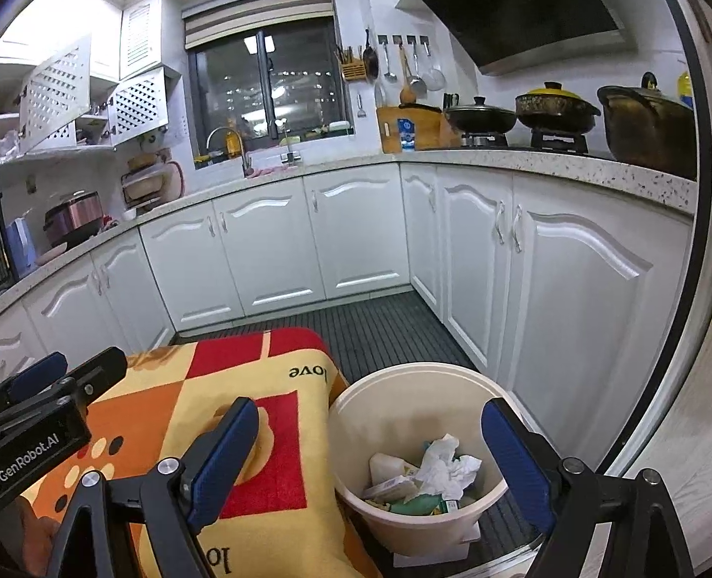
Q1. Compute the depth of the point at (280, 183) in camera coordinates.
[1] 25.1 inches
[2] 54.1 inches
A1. [2] 54.1 inches

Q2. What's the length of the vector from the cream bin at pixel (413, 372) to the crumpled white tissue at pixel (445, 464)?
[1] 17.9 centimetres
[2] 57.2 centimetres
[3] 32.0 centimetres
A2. [1] 17.9 centimetres

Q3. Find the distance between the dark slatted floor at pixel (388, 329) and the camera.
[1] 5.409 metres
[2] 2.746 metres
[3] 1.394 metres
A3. [3] 1.394 metres

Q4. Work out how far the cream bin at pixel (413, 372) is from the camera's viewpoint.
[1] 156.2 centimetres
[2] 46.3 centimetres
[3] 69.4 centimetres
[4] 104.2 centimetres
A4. [2] 46.3 centimetres

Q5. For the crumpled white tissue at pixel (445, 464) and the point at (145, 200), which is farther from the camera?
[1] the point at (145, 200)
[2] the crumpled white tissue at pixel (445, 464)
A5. [1] the point at (145, 200)

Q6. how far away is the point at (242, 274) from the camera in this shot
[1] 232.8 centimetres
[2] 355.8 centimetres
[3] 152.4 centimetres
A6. [3] 152.4 centimetres

